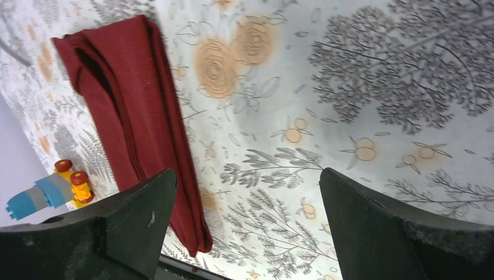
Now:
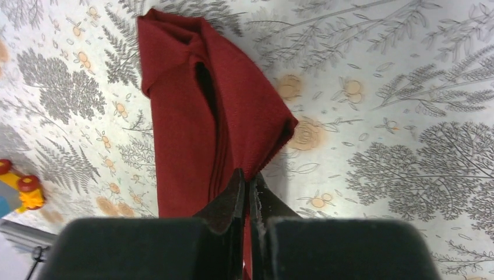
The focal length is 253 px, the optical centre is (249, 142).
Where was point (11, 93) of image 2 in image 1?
[59, 92]
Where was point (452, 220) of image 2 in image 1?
[484, 113]
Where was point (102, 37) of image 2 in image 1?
[90, 8]
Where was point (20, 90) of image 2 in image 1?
[62, 87]
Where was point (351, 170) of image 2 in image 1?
[316, 71]
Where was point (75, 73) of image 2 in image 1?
hidden
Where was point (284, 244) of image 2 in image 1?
on the gripper
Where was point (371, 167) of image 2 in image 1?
[338, 58]
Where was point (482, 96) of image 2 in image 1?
out of view
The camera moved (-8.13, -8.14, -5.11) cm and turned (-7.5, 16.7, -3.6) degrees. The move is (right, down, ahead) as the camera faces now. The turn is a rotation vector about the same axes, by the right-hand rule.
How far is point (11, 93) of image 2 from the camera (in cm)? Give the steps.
In image 1: (59, 92)
Lens distortion: small
Corrected for the turn = (59, 92) rotated by (7.5, -16.7, 3.6) degrees = (-103, 11)
Parallax in x = -103 - 11 = -114 px
Pixels from centre = -103 - 249 = -352 px
Depth = (focal length * move right - pixels from centre * move ahead) / parallax = (253 * (-8.13) - (-352) * (-5.11)) / (-114) = (-2056.89 - 1798.72) / (-114) = -3855.61 / (-114) = 33.8 cm
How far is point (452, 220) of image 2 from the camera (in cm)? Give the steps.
In image 1: (484, 113)
Lens distortion: small
Corrected for the turn = (484, 113) rotated by (7.5, -16.7, 3.6) degrees = (378, 98)
Parallax in y = 98 - 220 = -122 px
Pixels from centre = 98 - 142 = -44 px
Depth = (focal length * move down - pixels from centre * move ahead) / parallax = (253 * (-8.14) - (-44) * (-5.11)) / (-122) = (-2059.42 - 224.84) / (-122) = -2284.26 / (-122) = 18.7 cm
